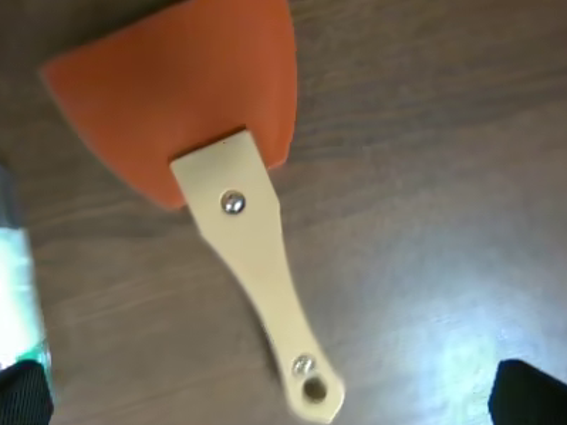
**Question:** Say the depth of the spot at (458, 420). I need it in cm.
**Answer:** It's about 22.1 cm away.

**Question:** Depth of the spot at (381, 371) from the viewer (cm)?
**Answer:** Its depth is about 21.5 cm.

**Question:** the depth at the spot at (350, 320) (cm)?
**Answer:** The camera is 21.0 cm from the spot at (350, 320).

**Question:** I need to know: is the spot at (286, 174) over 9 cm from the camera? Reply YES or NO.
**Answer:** YES

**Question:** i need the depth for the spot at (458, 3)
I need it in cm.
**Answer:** 19.3 cm.

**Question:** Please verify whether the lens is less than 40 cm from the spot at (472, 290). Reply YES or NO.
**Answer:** YES

